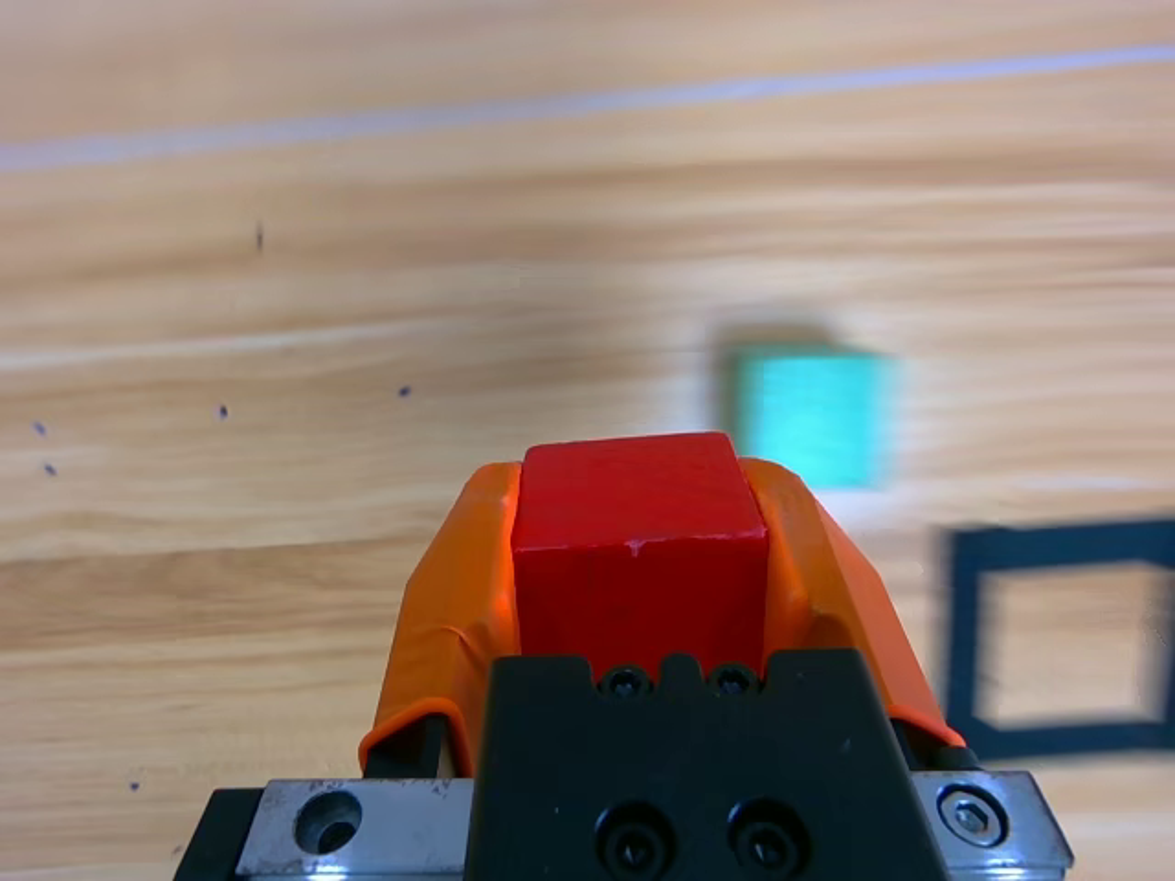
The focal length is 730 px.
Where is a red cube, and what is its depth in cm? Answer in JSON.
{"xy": [637, 549], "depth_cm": 11.2}
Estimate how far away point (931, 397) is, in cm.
25.0
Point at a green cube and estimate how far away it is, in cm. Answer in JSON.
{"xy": [808, 419], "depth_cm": 21.3}
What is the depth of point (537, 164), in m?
0.236
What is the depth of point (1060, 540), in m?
0.261
